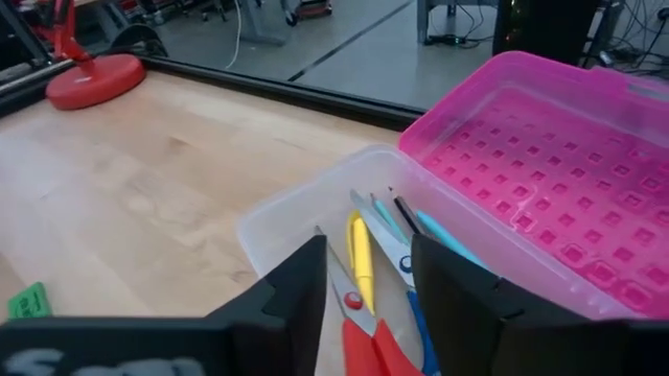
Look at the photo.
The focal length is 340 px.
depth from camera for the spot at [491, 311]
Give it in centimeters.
6.1 cm
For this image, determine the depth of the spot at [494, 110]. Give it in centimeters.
28.2 cm
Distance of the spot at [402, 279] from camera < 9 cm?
no
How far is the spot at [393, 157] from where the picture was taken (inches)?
9.8 in
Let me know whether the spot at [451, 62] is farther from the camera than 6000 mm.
no
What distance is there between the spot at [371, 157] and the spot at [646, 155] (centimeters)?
17.6 cm
